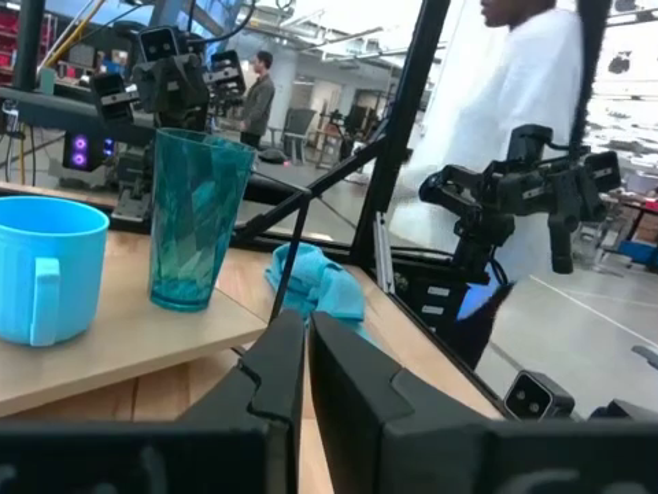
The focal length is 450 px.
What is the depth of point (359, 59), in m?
4.49
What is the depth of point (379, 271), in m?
0.74
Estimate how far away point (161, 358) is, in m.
0.36
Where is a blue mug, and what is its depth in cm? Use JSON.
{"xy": [56, 273], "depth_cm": 28.8}
